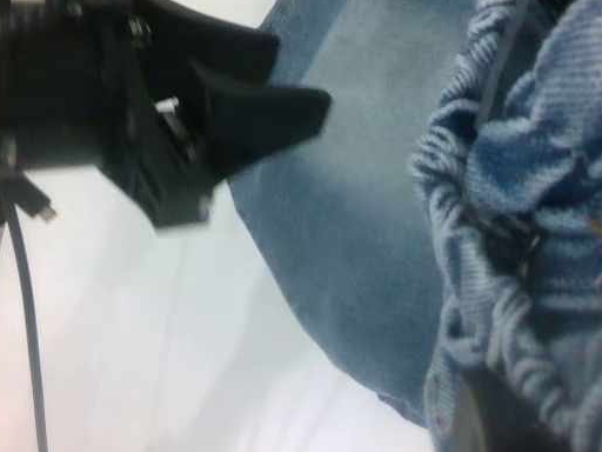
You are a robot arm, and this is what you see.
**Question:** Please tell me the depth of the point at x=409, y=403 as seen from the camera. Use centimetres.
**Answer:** 34 centimetres

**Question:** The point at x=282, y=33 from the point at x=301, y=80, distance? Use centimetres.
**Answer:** 5 centimetres

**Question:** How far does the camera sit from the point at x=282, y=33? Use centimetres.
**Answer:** 46 centimetres

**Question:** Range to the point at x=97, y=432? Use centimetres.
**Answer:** 62 centimetres

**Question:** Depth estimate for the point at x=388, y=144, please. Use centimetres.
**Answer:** 37 centimetres

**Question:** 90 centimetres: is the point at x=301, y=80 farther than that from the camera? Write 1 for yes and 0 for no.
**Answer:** 0

